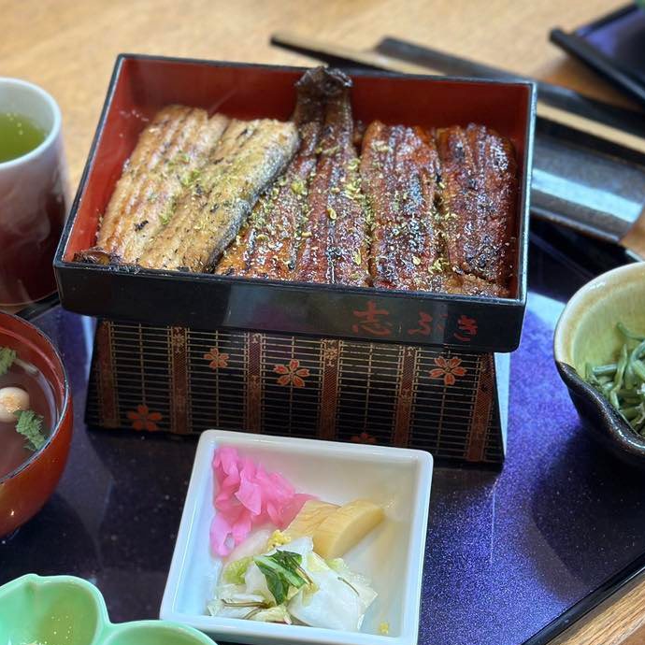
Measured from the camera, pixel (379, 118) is 27.5 inches away.
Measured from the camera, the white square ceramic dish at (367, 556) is 24.5 inches away.
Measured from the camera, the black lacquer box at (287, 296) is 23.6 inches away.
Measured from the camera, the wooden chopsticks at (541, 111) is 30.2 inches away.
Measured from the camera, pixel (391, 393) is 25.0 inches away.
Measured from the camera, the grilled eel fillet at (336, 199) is 25.6 inches away.
